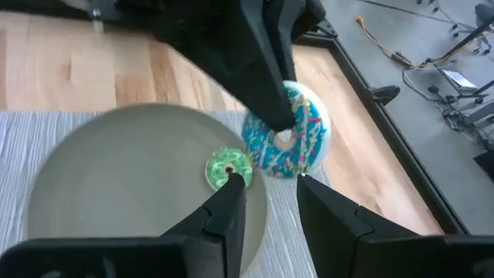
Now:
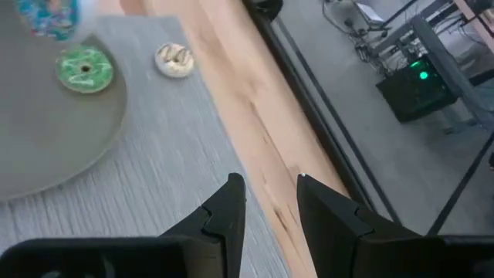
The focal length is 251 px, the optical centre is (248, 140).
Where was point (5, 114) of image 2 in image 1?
[162, 217]
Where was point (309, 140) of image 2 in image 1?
hidden
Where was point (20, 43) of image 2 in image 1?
[179, 145]
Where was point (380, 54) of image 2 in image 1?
[476, 123]
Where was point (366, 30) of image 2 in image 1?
[455, 97]
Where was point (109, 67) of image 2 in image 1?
[250, 171]
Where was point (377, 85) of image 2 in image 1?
[474, 158]
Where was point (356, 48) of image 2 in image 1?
[445, 116]
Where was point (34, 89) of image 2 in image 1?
[185, 190]
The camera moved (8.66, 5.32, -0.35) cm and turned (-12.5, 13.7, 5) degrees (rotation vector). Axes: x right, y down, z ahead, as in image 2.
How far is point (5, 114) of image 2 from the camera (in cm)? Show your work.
In image 1: (162, 217)
Lens distortion: small
Corrected for the turn = (162, 217) rotated by (12.5, -13.7, -5) degrees = (99, 175)
Disparity in x = 99 - 5 = 94 px
Pixels from centre = 99 - 248 = -149 px
Depth = (focal length · move right - pixels from centre · move ahead) / disparity = (251 · 8.66 - (-149) · (-0.35)) / 94 = (2173.66 - 52.15) / 94 = 2121.51 / 94 = 22.6 cm
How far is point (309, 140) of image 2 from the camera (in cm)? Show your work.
In image 1: hidden, so can't triangulate
Depth ≈ 41.2 cm
